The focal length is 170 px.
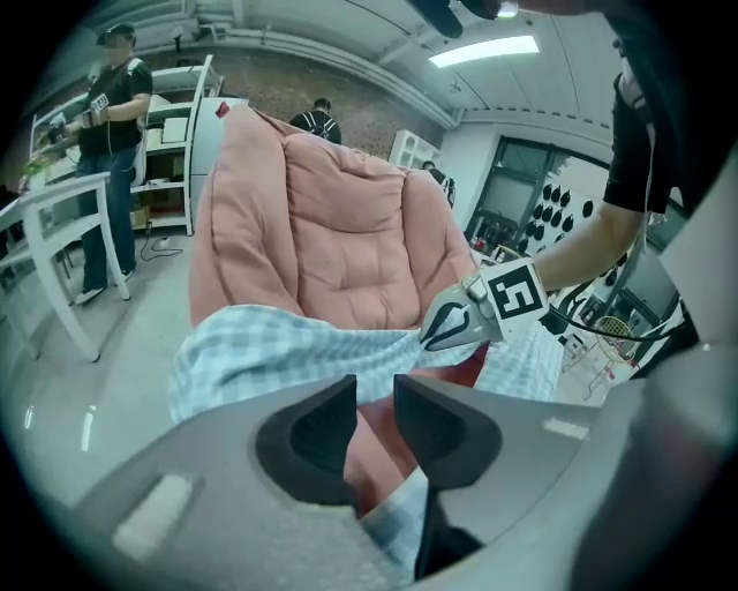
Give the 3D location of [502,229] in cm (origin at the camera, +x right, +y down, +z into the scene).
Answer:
(207.0, -96.4, 236.0)

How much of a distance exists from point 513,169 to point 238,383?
143.13 inches

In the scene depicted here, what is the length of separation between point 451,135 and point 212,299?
409.3 centimetres

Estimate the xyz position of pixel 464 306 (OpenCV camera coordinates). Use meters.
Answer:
(0.128, 0.025, 0.230)

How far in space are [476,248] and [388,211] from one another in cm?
288.6

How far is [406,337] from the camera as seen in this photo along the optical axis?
27.4 centimetres

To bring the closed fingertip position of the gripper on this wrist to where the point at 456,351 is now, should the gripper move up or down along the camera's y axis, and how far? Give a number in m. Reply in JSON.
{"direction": "down", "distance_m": 0.081}

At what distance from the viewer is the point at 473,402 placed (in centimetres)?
6.3

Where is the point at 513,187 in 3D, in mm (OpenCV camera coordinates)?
(2227, -1613, 2095)

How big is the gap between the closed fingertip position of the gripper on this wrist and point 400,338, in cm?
16.6

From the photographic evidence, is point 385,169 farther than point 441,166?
No

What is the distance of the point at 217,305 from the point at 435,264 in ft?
1.605

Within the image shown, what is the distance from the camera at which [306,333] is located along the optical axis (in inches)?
6.23

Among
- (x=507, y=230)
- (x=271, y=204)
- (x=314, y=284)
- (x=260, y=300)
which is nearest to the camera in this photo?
(x=260, y=300)

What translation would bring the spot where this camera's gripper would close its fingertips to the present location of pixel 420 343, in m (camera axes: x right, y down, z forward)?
(0.069, 0.036, 0.165)

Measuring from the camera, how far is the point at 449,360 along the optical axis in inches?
13.07

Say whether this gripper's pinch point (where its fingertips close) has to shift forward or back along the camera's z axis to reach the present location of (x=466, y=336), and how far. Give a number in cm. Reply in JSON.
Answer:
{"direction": "forward", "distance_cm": 12.1}

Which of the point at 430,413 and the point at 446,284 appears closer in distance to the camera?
the point at 430,413

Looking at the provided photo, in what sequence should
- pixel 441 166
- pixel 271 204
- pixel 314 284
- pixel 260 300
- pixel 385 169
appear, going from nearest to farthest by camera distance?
pixel 260 300
pixel 271 204
pixel 314 284
pixel 385 169
pixel 441 166

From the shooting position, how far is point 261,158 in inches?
8.18

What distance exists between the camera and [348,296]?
408 millimetres

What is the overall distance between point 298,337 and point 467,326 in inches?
8.67

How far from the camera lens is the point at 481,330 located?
22.0 cm

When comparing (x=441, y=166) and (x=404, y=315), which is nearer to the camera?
(x=404, y=315)

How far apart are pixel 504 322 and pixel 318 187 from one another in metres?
0.397

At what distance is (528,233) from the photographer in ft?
6.690

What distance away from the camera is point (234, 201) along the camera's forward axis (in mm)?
162
